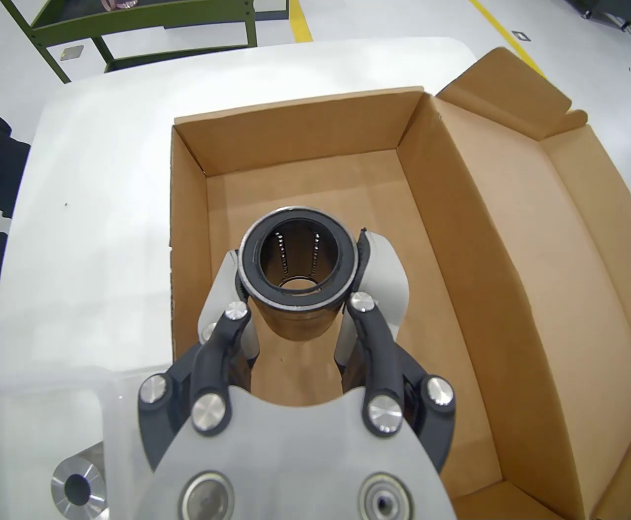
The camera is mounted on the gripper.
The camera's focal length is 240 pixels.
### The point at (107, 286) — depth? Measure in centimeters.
about 20.6 cm

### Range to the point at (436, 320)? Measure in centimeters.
about 19.2 cm

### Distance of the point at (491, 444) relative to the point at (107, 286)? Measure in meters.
about 0.343 m

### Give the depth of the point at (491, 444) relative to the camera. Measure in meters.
about 0.163 m

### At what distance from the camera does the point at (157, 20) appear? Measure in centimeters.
about 61.7 cm

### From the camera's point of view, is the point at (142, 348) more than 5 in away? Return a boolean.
true

